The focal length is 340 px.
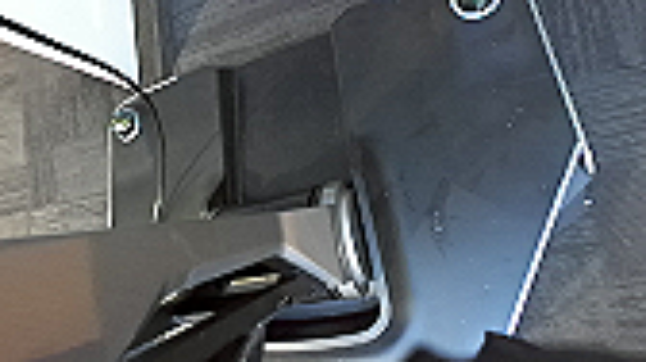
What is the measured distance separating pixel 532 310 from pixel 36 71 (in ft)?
4.768

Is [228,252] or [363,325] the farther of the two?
[363,325]

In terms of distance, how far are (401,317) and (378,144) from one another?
0.648ft

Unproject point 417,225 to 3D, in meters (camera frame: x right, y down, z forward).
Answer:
(0.115, 0.046, 0.373)

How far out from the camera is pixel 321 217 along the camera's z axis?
0.299 metres

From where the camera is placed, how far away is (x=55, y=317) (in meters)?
0.093

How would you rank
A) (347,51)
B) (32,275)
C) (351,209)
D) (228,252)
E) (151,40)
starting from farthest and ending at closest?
1. (151,40)
2. (347,51)
3. (351,209)
4. (228,252)
5. (32,275)

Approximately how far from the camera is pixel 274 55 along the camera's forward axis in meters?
0.538

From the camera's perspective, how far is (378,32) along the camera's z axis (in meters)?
0.430

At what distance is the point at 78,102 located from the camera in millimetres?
981

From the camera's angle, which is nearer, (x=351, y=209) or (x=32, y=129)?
(x=351, y=209)

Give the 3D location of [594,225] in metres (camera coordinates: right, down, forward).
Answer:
(0.472, 0.069, 0.561)

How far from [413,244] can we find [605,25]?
1.842 feet

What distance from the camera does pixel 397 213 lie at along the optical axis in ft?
1.252

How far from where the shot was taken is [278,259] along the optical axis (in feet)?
0.804

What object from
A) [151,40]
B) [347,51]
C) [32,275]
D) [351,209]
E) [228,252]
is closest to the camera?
[32,275]

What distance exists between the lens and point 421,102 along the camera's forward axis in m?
0.396

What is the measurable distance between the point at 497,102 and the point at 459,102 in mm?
39

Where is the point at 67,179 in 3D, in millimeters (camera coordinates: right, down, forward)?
(-722, -15, 978)

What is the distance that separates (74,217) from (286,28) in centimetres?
79.2

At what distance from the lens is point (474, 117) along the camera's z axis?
1.222 feet

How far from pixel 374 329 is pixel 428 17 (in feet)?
1.206

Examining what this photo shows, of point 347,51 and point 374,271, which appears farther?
point 347,51
